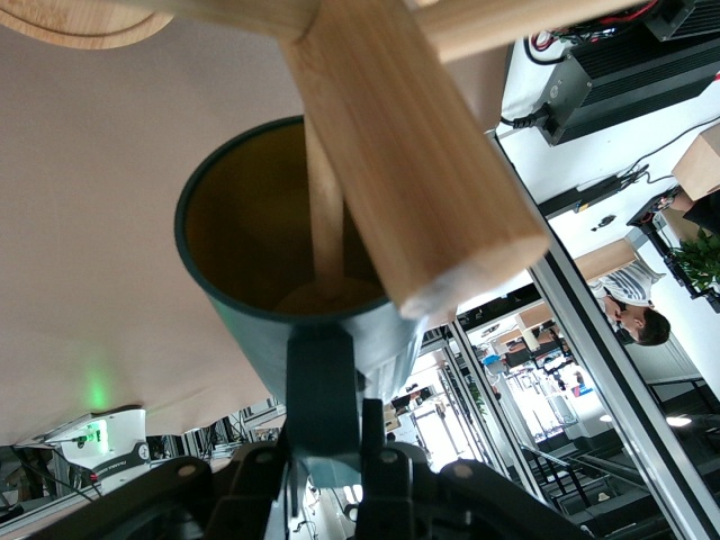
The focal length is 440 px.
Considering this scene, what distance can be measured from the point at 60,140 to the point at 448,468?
392 millimetres

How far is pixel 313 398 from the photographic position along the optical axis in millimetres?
108

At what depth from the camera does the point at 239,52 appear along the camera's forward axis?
13.48 inches

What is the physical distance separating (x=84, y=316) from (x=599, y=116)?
75.9cm

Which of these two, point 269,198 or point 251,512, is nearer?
point 251,512

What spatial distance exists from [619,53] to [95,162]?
0.572 metres

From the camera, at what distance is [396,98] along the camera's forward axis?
0.065 metres

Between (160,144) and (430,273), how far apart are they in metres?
0.405

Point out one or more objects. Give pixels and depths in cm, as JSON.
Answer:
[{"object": "thick round post", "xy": [422, 153], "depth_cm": 6.2}, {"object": "thin peg", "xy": [325, 208], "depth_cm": 10.6}, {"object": "cup", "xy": [264, 326], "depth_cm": 10.9}]

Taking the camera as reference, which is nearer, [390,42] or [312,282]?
[390,42]

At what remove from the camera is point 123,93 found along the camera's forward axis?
33.6cm

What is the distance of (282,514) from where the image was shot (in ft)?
0.334

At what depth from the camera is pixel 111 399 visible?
1.008 metres

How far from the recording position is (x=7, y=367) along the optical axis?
667mm

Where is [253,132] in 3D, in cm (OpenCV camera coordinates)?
(-3.4, -4.5, 13.6)

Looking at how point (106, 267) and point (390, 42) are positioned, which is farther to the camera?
point (106, 267)

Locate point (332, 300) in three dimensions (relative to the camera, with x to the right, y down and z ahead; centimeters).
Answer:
(-1.0, 0.8, 14.2)

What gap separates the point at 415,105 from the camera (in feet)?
0.211
